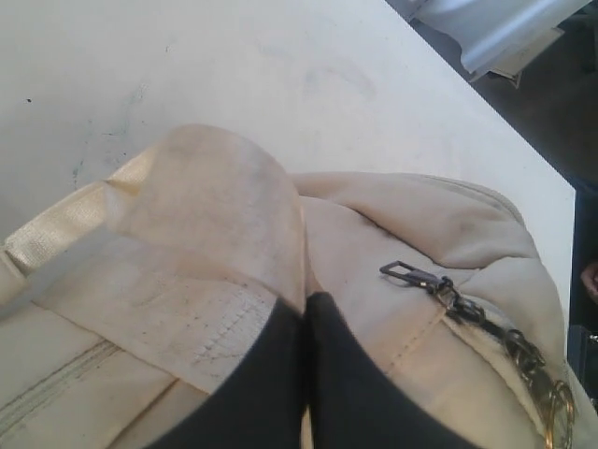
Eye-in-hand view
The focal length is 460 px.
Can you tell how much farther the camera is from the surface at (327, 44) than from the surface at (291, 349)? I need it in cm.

39.8 centimeters.

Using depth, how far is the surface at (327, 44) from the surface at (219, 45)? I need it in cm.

13.3 centimeters.

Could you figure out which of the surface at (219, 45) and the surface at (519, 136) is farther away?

The surface at (519, 136).

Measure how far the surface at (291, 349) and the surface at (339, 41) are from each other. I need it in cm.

46.0 centimeters.

